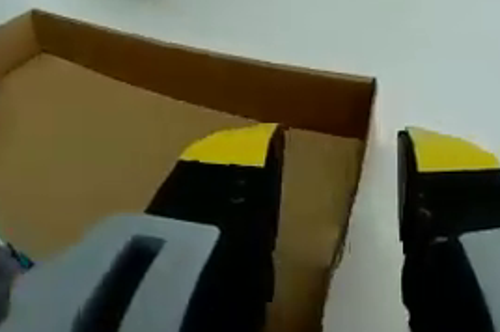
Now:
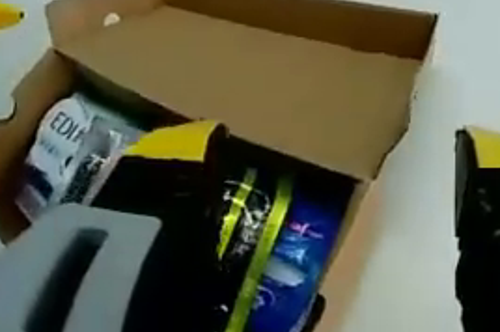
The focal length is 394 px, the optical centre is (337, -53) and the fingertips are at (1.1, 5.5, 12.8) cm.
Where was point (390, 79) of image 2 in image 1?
[328, 168]
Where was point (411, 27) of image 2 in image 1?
[344, 93]
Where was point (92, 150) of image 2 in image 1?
out of view
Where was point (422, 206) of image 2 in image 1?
out of view
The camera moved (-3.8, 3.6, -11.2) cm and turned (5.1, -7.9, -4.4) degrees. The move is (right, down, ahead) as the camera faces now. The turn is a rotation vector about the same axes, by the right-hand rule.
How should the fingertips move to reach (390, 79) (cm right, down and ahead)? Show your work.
Same point in image 1: (328, 168)
Lens distortion: too large to triangulate
Depth ≈ 27.4 cm
Right of the camera ≈ 3.9 cm
Down from the camera ≈ 9.6 cm
Offset = (right, down, depth) - fingertips = (3.9, 9.6, 27.4) - (1.1, 5.5, 12.8) = (2.8, 4.1, 14.6) cm
If I closed now, would that point be between the fingertips? no
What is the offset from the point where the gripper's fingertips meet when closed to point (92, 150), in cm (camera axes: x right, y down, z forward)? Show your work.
Same point in image 1: out of view, so can't triangulate
Depth ≈ 21.2 cm
Right of the camera ≈ -17.3 cm
Down from the camera ≈ 14.3 cm
Offset = (right, down, depth) - fingertips = (-17.3, 14.3, 21.2) - (1.1, 5.5, 12.8) = (-18.4, 8.8, 8.4) cm
If I closed now, would that point be between the fingertips? no
